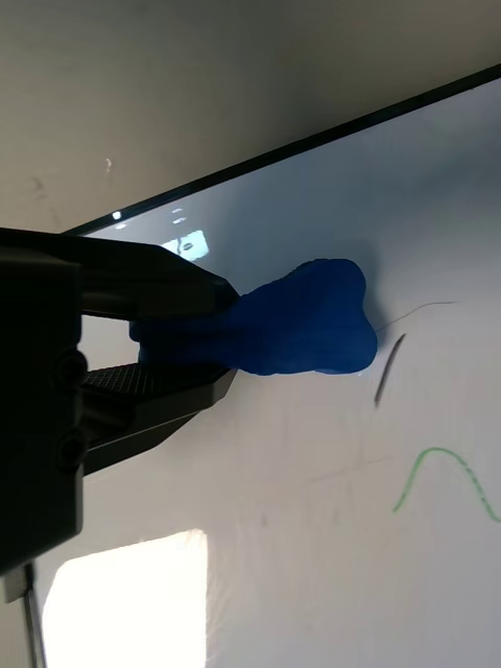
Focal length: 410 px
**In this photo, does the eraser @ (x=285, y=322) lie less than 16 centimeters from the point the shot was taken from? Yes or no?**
Yes

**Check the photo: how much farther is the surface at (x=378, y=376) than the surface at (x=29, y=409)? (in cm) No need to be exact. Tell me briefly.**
By about 8 centimeters.

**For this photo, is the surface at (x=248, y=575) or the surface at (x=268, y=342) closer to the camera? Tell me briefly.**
It's the surface at (x=268, y=342).

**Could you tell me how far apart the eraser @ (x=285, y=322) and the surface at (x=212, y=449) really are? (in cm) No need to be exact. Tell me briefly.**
Around 7 centimeters.

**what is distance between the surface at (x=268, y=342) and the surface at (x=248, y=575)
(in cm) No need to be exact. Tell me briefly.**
10 centimeters or so.

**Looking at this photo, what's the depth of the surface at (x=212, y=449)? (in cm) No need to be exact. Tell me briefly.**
16 centimeters from the camera.

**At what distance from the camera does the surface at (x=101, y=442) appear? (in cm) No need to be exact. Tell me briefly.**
8 centimeters, roughly.

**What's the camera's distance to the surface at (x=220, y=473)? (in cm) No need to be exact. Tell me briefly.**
Somewhere near 16 centimeters.

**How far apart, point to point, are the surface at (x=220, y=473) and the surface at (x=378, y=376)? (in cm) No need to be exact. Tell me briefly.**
Straight line: 7 centimeters.

